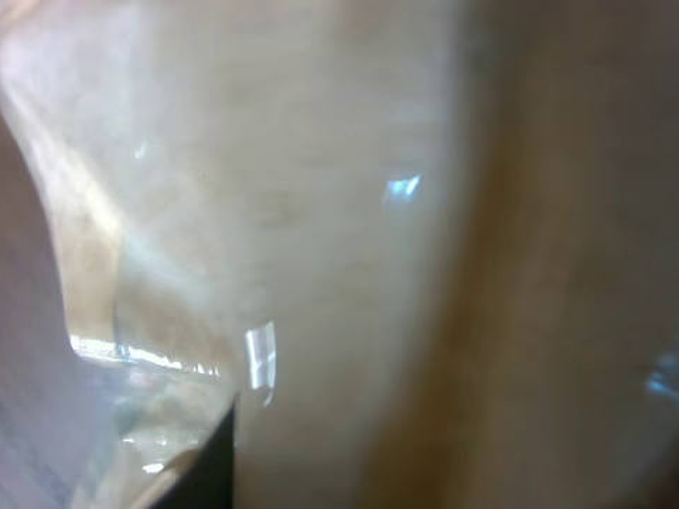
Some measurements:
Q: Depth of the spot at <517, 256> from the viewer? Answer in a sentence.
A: In this image, the depth of the spot at <517, 256> is roughly 99 millimeters.
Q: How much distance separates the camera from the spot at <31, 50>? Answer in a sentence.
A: The distance from the camera to the spot at <31, 50> comes out to 96 millimeters.
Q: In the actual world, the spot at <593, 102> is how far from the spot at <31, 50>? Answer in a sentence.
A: The spot at <593, 102> and the spot at <31, 50> sit about 118 millimeters from each other.
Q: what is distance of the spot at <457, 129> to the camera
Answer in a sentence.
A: The z-distance from the camera to the spot at <457, 129> is 93 millimeters.
